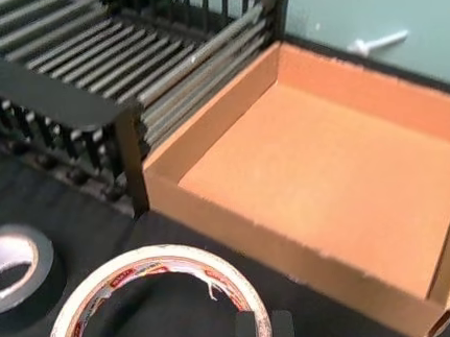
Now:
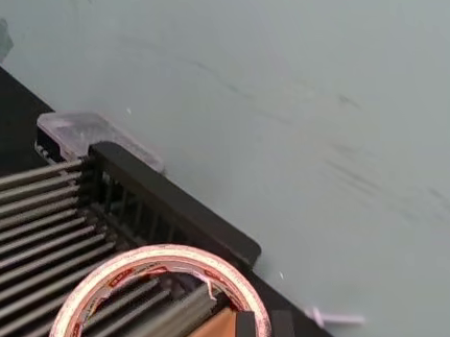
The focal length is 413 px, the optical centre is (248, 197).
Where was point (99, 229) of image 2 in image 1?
[137, 27]
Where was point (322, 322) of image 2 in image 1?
[367, 52]
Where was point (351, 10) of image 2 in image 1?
out of view
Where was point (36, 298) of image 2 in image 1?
[109, 81]
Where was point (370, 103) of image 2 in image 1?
out of view
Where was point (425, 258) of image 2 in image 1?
out of view
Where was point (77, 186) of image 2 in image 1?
out of view
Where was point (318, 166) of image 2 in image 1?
out of view
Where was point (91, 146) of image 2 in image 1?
out of view
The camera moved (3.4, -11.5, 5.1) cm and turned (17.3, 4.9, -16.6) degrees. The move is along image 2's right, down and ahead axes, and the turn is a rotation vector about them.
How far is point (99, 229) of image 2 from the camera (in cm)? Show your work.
Same point in image 1: (137, 27)
Lens distortion: small
Without the rotation = (137, 27) rotated by (-17.3, -4.9, 16.6) degrees = (143, 129)
Parallax in y = 129 - 229 = -100 px
Pixels from centre = 129 - 197 = -68 px
Depth = (focal length × move down - pixels from centre × move ahead) / parallax = (413 × (-11.5) - (-68) × 5.1) / (-100) = (-4749.5 - (-346.8)) / (-100) = -4402.7 / (-100) = 44.0 cm
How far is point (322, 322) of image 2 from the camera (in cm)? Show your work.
Same point in image 1: (367, 52)
Lens distortion: small
Without the rotation = (367, 52) rotated by (-17.3, -4.9, 16.6) degrees = (342, 214)
Parallax in y = 214 - 322 = -108 px
Pixels from centre = 214 - 197 = 17 px
Depth = (focal length × move down - pixels from centre × move ahead) / parallax = (413 × (-11.5) - 17 × 5.1) / (-108) = (-4749.5 - 86.7) / (-108) = -4836.2 / (-108) = 44.8 cm
